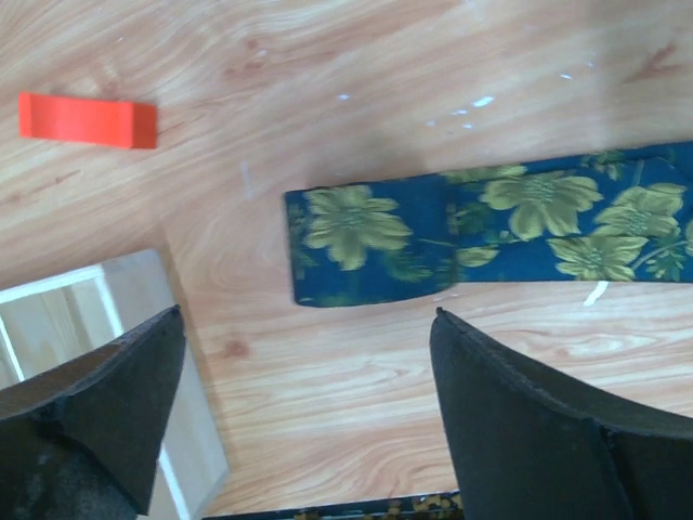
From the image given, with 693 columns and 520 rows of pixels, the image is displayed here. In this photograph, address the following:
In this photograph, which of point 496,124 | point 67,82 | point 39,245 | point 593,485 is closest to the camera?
point 593,485

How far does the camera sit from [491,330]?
26.0 centimetres

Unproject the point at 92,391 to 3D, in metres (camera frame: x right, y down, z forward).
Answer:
(-0.046, 0.024, 0.082)

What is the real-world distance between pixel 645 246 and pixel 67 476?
9.72 inches

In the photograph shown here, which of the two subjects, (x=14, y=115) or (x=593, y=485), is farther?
(x=14, y=115)

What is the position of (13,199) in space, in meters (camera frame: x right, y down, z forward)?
(-0.224, -0.040, 0.296)

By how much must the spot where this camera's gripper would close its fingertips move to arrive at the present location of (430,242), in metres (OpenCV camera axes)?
(0.048, -0.026, 0.052)

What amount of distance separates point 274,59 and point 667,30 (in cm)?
18.5

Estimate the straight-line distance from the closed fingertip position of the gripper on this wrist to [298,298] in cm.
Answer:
6.9

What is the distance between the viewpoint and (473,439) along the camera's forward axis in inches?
4.44

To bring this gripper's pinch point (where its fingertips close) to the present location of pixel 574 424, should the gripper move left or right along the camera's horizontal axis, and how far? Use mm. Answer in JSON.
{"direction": "right", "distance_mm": 47}

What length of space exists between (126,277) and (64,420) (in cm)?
19.5

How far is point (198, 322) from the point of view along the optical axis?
29.0 centimetres

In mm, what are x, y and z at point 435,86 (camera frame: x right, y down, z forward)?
(45, -88, 240)

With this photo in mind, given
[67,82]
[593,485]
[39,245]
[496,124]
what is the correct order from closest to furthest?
1. [593,485]
2. [496,124]
3. [67,82]
4. [39,245]

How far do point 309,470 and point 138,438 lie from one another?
0.707 feet

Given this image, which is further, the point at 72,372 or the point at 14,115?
the point at 14,115

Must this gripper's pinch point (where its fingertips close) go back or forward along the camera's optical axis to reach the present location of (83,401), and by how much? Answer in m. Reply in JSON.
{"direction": "back", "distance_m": 0.070}

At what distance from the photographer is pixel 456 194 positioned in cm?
24.0

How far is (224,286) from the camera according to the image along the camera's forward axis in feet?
0.926

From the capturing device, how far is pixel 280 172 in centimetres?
26.2

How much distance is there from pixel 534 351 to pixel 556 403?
0.624ft

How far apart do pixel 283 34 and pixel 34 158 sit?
0.596ft

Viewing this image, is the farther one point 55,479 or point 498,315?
point 498,315

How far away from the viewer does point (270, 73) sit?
0.828 ft

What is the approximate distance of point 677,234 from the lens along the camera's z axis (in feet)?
0.741

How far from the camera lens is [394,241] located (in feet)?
0.646
